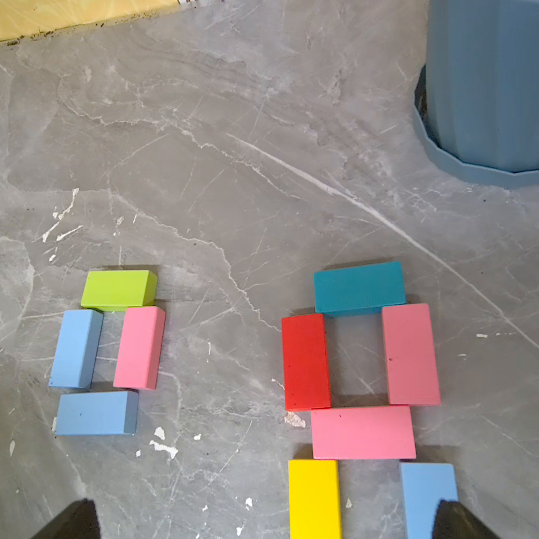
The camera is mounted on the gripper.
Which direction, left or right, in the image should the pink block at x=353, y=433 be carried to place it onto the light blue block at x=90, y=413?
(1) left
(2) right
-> 1
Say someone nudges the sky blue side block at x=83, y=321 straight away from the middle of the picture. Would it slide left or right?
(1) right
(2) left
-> 2
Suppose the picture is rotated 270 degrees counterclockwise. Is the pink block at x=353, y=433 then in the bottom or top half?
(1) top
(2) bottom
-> 2
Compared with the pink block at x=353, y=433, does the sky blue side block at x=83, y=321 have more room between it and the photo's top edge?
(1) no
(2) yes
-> 1
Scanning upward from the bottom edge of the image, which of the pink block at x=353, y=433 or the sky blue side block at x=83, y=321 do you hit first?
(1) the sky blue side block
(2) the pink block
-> 2
